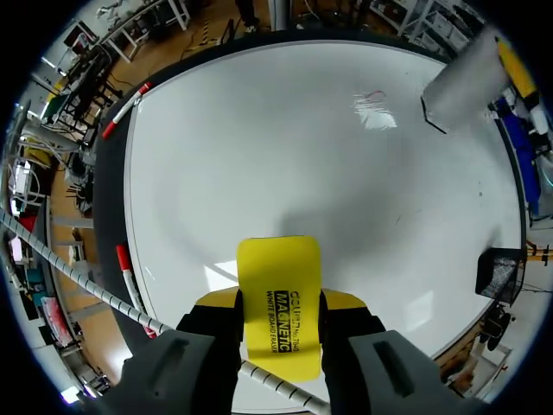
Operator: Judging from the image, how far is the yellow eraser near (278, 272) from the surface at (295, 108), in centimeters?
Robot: 18.7 centimeters.
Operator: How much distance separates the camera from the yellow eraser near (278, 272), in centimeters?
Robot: 9.2 centimeters.
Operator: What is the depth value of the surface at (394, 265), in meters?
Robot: 0.170 meters.
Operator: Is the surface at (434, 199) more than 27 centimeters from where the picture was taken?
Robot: No.
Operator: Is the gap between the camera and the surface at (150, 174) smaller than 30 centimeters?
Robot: Yes.
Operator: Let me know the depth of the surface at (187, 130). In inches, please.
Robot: 7.8 inches.
